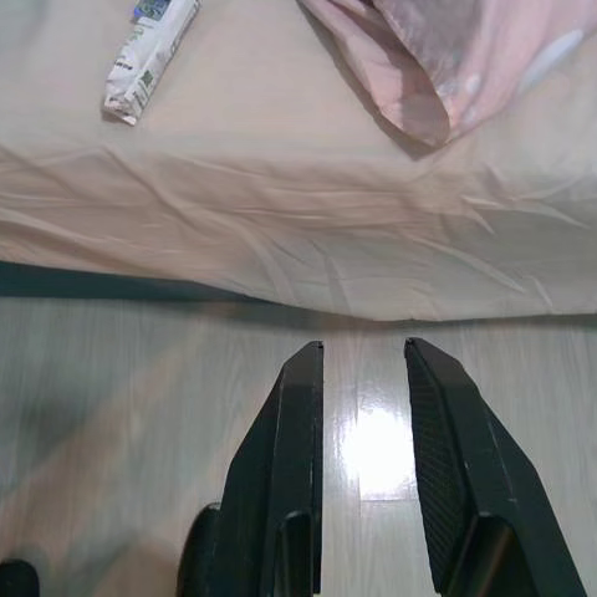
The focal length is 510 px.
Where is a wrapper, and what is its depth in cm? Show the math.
Pixel: (151, 56)
Opposite edges: (125, 42), (167, 65)
Size in pixels = √((167 - 125)² + (65 - 42)²) = 48 px
Real size ≈ 3.6 cm
Depth = focal length · real size / size in pixels = 510 · 3.6 / 48 = 38.2 cm
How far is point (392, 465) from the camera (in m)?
0.691
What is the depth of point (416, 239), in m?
0.475
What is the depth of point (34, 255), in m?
0.470
